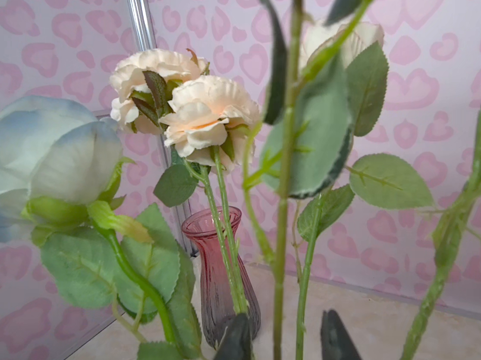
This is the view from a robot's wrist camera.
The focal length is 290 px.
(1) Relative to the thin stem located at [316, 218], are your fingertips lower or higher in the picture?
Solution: Lower.
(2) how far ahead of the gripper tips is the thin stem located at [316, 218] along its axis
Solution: 10.0 centimeters.
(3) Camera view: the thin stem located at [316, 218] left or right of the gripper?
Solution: Right.
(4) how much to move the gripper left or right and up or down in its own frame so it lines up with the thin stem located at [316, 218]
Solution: Right 2.5 centimeters, down 3.4 centimeters.
